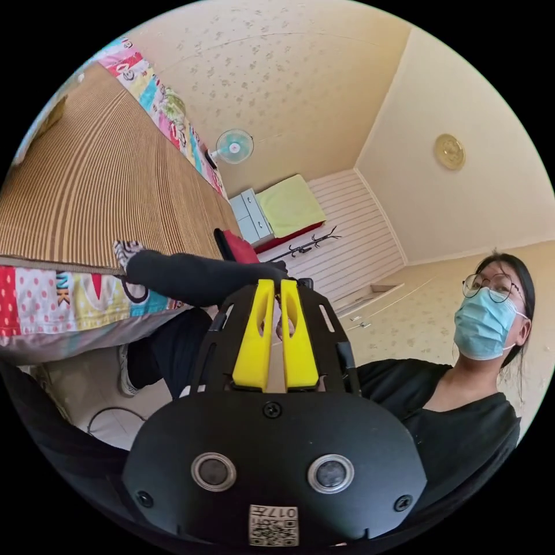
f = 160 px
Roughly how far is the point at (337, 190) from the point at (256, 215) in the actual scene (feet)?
Just about 5.7 ft.

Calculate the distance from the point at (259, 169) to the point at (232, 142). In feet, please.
Roughly 3.0 ft.

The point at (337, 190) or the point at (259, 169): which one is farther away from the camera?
That would be the point at (337, 190).

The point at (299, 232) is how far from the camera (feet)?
Depth: 8.8 ft.

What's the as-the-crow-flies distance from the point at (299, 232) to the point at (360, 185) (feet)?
Straight line: 5.7 ft.

